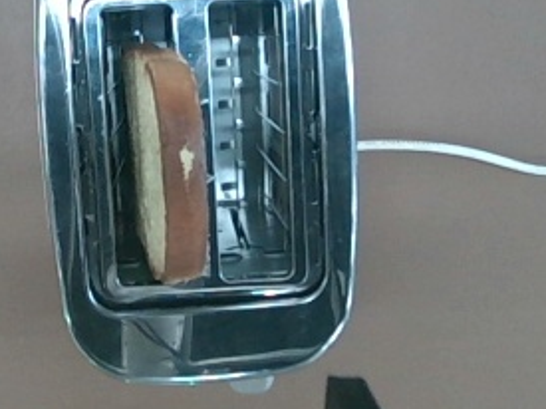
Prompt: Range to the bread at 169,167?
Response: around 0.317 metres

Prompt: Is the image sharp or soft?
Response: The image is somewhat soft and grainy.

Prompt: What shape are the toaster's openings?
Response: They are long, narrow rectangles with rounded corners.

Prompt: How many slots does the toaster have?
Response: Two slots

